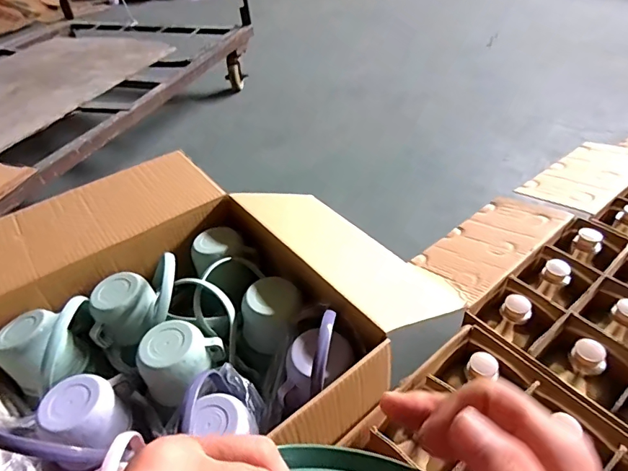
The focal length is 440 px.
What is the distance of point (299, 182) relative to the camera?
1.642 meters

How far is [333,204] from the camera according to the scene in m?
1.555

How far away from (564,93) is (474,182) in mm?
802

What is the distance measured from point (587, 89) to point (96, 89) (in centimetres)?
211.1

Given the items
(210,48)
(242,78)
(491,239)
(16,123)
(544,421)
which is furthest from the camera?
(242,78)

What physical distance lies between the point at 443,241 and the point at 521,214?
179 millimetres

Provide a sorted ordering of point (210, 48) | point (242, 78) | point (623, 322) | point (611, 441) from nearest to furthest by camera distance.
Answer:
point (611, 441)
point (623, 322)
point (210, 48)
point (242, 78)

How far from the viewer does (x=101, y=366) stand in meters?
0.712

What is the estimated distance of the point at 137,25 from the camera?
96.00 inches

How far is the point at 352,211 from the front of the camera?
4.967ft

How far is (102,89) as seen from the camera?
172.0cm

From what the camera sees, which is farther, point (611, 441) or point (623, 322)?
point (623, 322)

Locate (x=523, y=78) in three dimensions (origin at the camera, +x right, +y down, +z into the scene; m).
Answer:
(1.061, -0.795, 2.174)

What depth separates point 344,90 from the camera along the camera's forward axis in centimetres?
229.5

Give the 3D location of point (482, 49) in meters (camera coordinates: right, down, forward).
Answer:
(0.995, -1.097, 2.534)

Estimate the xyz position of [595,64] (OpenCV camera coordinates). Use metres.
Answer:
(1.393, -0.847, 2.123)

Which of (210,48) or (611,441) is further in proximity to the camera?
(210,48)

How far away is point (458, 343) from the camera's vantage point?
69.1cm

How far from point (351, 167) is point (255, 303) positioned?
107.2 cm

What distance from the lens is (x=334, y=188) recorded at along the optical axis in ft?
5.274

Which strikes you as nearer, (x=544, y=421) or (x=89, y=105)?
(x=544, y=421)

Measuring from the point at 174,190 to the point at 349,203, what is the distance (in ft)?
2.455

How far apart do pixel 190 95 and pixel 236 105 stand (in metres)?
0.237
